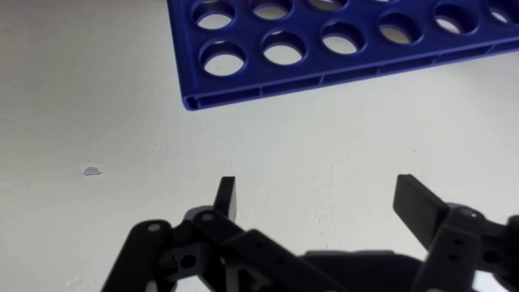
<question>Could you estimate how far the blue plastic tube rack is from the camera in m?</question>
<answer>0.177</answer>
